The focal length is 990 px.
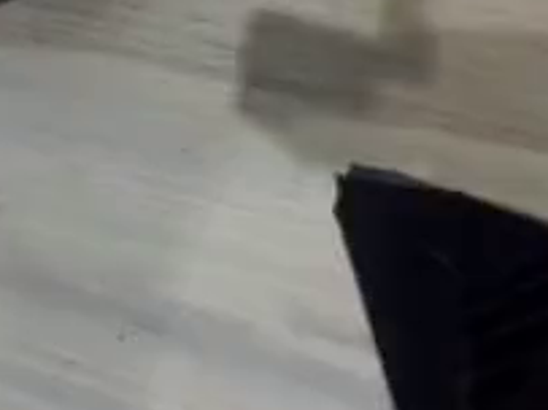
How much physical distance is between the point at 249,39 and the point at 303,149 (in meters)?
0.04

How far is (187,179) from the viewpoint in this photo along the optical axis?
0.38 meters

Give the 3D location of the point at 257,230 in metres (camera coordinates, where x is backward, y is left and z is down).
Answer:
(-0.382, 0.007, 0.010)

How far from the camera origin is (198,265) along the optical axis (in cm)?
39.3

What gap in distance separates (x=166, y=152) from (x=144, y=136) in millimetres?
11

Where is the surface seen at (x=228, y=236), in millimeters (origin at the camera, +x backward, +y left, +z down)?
(-386, 18, 12)

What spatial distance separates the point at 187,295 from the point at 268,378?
45 mm

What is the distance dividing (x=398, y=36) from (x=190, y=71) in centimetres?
7.7

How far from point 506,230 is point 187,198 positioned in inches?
9.07

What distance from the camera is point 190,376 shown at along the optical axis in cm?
41.0

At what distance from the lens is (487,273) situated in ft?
0.52

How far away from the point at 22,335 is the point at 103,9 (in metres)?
0.15

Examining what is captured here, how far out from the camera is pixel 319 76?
0.36m

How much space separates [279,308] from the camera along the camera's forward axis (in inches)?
15.33

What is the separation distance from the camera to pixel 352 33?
1.146 ft

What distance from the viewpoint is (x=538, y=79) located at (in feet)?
1.11

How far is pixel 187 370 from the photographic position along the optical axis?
410 mm

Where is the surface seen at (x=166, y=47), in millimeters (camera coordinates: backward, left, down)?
(-368, 41, -60)
